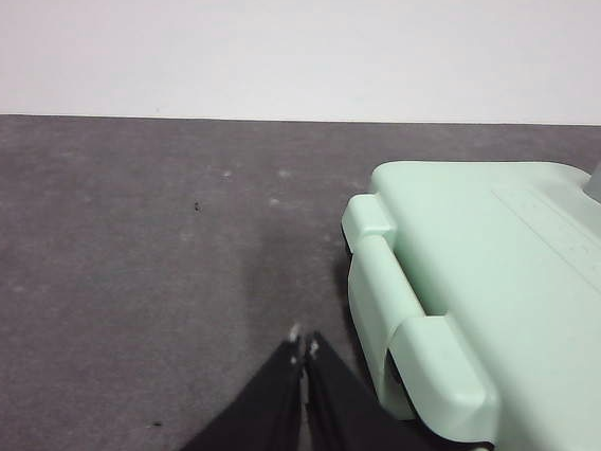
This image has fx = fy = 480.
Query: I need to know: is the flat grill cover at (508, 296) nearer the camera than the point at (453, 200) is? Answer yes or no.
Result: Yes
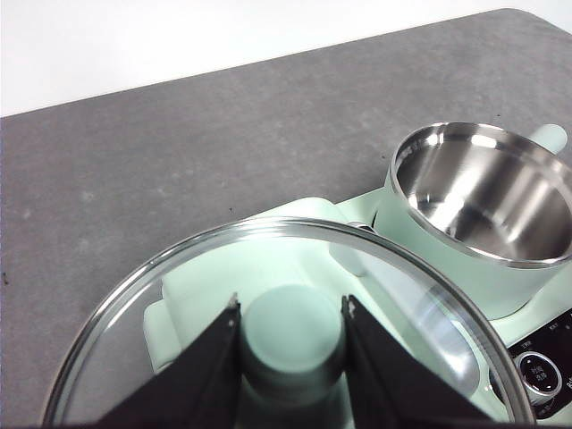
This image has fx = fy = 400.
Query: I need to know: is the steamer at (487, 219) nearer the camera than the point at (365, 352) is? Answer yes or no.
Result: No
